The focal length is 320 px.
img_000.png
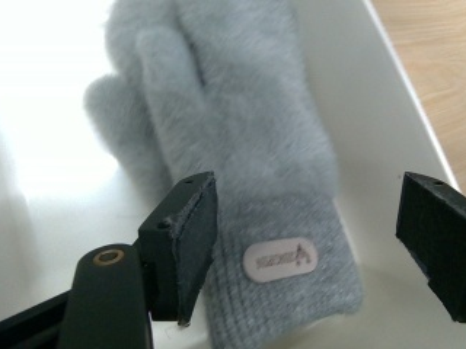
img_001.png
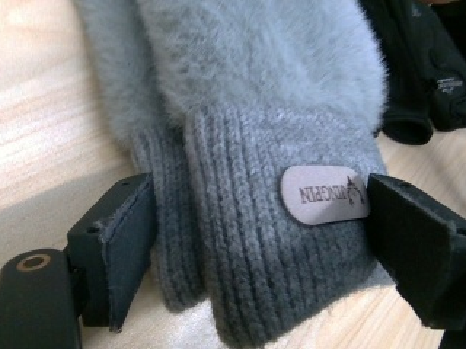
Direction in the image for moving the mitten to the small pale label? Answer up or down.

Down.

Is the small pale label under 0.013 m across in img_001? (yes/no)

No.

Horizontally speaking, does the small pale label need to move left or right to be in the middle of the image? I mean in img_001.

Left.

